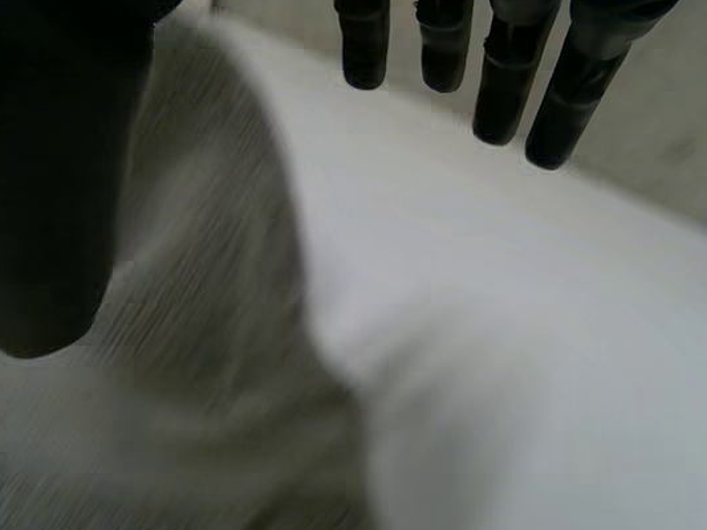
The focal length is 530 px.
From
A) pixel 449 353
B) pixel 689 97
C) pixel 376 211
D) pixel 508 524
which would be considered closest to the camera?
pixel 508 524

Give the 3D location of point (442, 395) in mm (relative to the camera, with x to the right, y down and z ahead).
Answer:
(48, 70, 280)

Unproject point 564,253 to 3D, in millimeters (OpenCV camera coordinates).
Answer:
(182, -10, 454)

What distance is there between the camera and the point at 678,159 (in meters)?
0.591

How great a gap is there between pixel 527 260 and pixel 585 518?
0.729 feet

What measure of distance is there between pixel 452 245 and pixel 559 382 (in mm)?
140

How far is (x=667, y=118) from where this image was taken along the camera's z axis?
1.916 feet

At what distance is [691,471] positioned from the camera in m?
0.279

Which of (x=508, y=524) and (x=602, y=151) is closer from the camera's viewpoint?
(x=508, y=524)

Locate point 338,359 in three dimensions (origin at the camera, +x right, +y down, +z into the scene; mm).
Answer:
(-8, 51, 283)

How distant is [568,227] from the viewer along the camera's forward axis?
50.5 cm

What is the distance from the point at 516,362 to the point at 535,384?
0.018m

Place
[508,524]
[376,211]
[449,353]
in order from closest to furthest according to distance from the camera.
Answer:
[508,524]
[449,353]
[376,211]

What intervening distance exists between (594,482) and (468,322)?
0.116 metres

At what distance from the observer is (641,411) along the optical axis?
1.008 ft

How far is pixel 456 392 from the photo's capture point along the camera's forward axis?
28.4cm

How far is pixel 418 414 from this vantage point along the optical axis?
0.266 m

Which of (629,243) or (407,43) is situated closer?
(629,243)

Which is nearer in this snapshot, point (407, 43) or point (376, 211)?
point (376, 211)

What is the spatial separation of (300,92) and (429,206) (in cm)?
28.3

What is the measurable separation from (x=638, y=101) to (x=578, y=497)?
50.3 centimetres

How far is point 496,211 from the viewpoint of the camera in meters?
0.494

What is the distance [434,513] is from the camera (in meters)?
0.229
